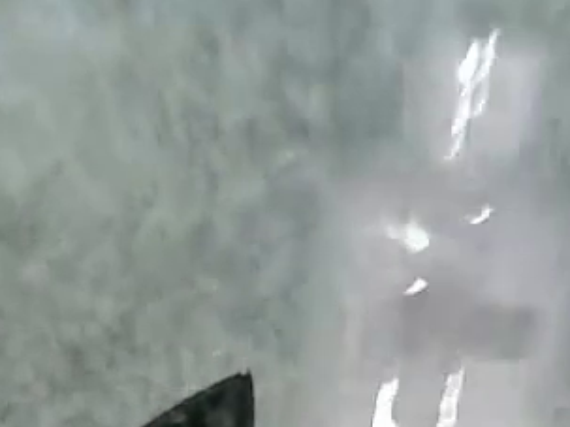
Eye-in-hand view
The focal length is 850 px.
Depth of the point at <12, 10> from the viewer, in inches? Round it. around 6 inches
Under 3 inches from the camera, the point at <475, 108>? no
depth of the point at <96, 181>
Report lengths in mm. around 150 millimeters
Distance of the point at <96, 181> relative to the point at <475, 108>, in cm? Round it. around 7 centimeters
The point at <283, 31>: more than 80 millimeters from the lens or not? yes
